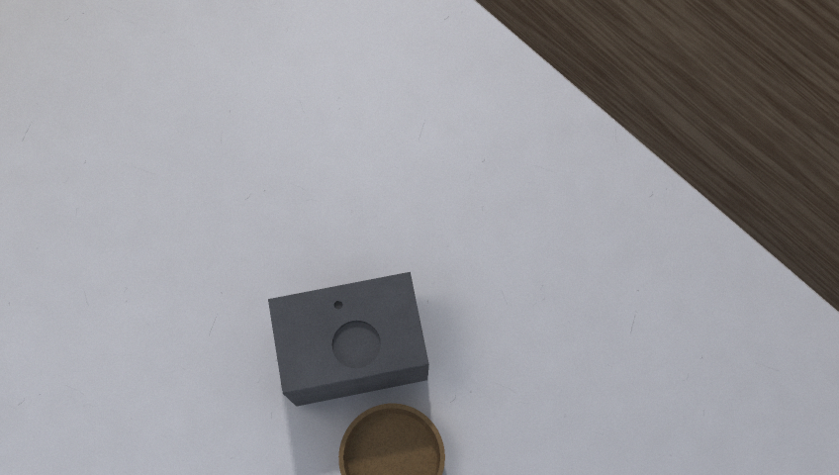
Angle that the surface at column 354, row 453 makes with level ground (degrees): 1
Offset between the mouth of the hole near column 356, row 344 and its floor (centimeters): 0.5
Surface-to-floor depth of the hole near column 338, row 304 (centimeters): 0.3
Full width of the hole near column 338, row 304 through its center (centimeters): 0.6
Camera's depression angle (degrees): 73
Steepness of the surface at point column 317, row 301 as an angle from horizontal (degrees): 0
